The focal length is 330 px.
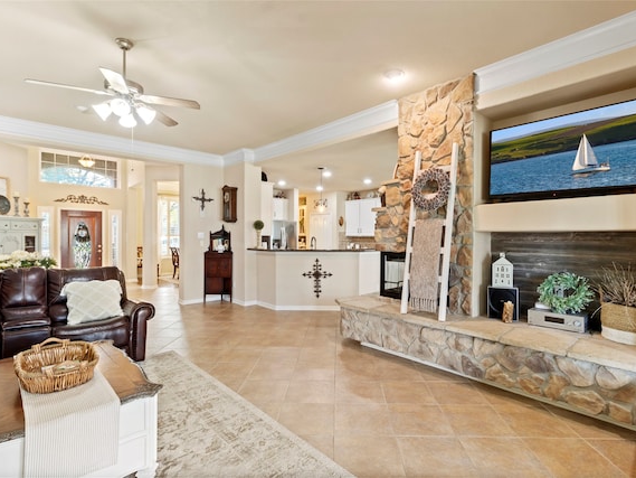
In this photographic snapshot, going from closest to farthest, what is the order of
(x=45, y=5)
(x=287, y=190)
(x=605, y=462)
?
1. (x=605, y=462)
2. (x=45, y=5)
3. (x=287, y=190)

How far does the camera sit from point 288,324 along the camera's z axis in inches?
184

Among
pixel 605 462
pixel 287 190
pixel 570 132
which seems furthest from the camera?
pixel 287 190

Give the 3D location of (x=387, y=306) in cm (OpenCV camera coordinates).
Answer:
(76, 73, 353)

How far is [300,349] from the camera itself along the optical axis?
361cm

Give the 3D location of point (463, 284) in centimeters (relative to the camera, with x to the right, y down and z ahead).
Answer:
(140, 44, 312)

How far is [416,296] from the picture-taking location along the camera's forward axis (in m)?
3.17

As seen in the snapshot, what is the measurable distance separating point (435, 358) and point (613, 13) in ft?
9.58

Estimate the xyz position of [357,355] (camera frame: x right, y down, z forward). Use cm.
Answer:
(42, 122, 343)

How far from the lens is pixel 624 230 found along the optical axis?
2.30 metres

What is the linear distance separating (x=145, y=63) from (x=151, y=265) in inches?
248

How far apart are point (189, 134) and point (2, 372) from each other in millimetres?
3846

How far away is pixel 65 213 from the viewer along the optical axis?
827 cm

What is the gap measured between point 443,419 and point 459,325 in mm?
862

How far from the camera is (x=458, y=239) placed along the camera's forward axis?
316 centimetres

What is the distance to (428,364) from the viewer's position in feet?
10.2

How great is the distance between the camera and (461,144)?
313 centimetres

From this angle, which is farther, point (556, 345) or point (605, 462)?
point (556, 345)

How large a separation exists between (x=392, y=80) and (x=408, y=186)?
1075mm

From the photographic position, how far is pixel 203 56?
2781mm

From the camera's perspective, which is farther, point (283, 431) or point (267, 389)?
point (267, 389)

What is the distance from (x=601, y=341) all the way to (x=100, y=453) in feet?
10.3

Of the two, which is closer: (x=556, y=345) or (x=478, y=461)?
(x=478, y=461)
